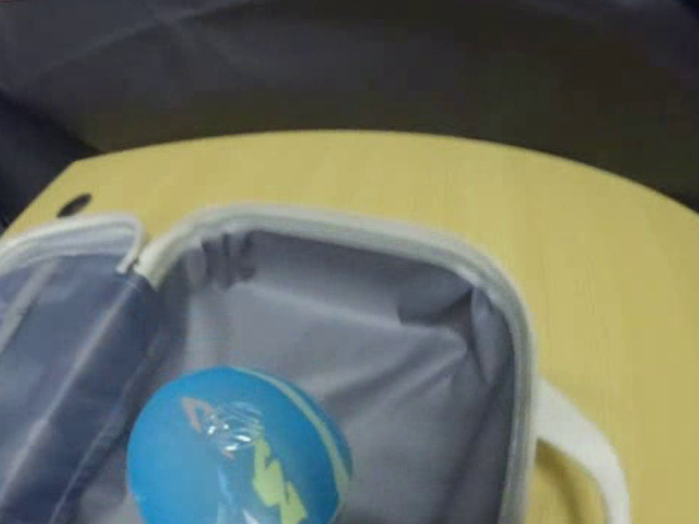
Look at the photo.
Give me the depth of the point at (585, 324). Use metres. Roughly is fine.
0.34
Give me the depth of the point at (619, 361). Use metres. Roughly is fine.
0.31
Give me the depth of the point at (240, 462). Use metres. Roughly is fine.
0.06
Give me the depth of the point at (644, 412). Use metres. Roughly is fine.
0.28
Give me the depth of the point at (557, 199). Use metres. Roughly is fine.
0.46
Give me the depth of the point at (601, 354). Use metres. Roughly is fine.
0.32
